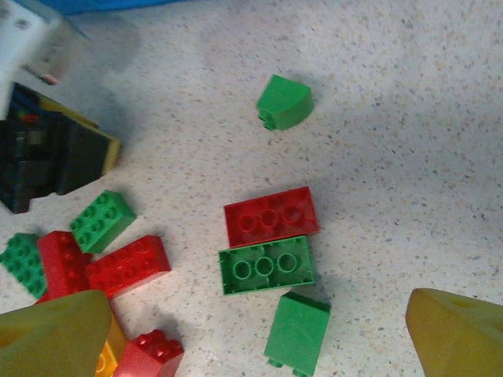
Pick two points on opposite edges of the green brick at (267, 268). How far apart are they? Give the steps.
Real size ≈ 3.2 cm
Opposite edges: (264, 243), (270, 288)
Size in the image = √((270 − 264)² + (288 − 243)²) = 45 px
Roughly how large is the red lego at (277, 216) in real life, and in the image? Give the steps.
Real size ≈ 6.3 cm
Opposite edges: (228, 229), (313, 208)
Size in the image = √((313 − 228)² + (229 − 208)²) = 88 px
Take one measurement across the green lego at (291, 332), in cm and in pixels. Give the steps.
Real size ≈ 3.1 cm
Opposite edges: (272, 327), (322, 342)
Size in the image = √((322 − 272)² + (342 − 327)²) = 52 px
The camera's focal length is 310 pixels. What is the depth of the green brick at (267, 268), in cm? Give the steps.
Distance from the camera = focal length × real size ÷ size in the image = 310 × 3.2 ÷ 45 = 22.0 cm
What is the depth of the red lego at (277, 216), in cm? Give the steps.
Distance from the camera = focal length × real size ÷ size in the image = 310 × 6.3 ÷ 88 = 22.2 cm
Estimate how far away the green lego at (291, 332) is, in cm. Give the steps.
Distance from the camera = focal length × real size ÷ size in the image = 310 × 3.1 ÷ 52 = 18.5 cm
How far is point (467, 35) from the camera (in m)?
0.226
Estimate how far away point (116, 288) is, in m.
0.242
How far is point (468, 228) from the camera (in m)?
0.200
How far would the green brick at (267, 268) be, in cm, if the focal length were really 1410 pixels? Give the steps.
Distance from the camera = focal length × real size ÷ size in the image = 1410 × 3.2 ÷ 45 = 100.3 cm
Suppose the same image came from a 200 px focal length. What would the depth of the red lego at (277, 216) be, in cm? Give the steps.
Distance from the camera = focal length × real size ÷ size in the image = 200 × 6.3 ÷ 88 = 14.3 cm
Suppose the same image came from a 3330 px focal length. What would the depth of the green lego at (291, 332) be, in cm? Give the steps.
Distance from the camera = focal length × real size ÷ size in the image = 3330 × 3.1 ÷ 52 = 198.5 cm
